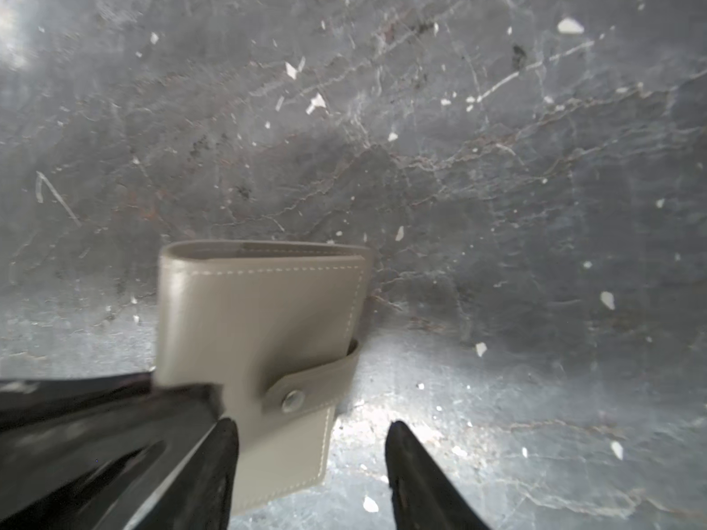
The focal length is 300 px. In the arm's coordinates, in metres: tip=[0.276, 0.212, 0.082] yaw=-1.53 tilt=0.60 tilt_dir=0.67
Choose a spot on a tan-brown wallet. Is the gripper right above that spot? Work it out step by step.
Tan-brown wallet: at (219, 309)
Going straight down, the gripper lands at: (365, 367)
Error right in the picture: about -0.025 m
Error up in the picture: about 0.038 m
Picture right, in the arm's axes = (cos(yaw), sin(yaw)) = (cos(-1.53), sin(-1.53)) = (0.041, -0.999)
Picture up, in the arm's axes = (-sin(yaw), cos(yaw)) = (0.999, 0.041)
Move = error right * picture right + error up * picture up = -0.025 * (0.041, -0.999) + 0.038 * (0.999, 0.041) = (0.037, 0.027) m
Target = tip + move = (0.276, 0.212) + (0.037, 0.027) = (0.313, 0.239) m
Distance to move = sqrt(0.037^2 + 0.027^2) = 0.046 m
Lined up (within 0.02 m)? 0.046 >= 0.02, so no
